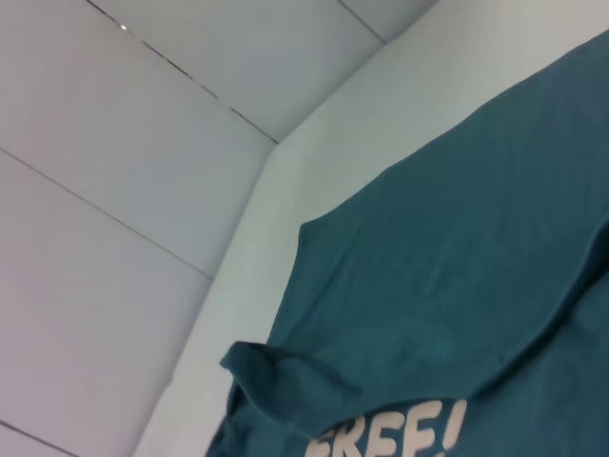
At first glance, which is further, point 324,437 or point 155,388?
point 155,388

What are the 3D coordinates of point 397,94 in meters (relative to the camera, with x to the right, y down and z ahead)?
(0.133, -0.209, 0.889)

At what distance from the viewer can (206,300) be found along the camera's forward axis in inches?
43.92

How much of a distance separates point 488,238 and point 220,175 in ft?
2.90

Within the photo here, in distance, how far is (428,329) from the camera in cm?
46.7

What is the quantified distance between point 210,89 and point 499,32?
0.76 m

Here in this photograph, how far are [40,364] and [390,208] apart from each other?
24.48 inches

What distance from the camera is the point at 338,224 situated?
30.18 inches

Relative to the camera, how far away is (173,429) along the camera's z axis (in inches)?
33.04

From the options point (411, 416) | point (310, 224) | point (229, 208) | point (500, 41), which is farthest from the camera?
point (229, 208)

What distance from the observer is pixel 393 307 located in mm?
533

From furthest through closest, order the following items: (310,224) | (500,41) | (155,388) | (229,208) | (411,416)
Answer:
(229,208) > (155,388) > (310,224) > (500,41) > (411,416)

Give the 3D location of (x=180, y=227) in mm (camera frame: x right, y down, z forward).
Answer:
(-266, -7, 1176)

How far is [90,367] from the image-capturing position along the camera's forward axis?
3.153 ft

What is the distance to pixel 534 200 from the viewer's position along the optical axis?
455mm

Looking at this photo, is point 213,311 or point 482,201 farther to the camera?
point 213,311

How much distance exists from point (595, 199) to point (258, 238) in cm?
72.7

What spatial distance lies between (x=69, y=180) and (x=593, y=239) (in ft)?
3.11

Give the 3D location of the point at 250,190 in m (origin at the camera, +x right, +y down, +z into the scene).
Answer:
(-0.138, -0.091, 1.325)

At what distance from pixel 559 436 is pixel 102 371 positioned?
2.704 ft

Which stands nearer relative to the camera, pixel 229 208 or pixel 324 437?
pixel 324 437

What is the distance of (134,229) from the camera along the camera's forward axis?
111.1cm

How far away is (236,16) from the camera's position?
1.14 meters
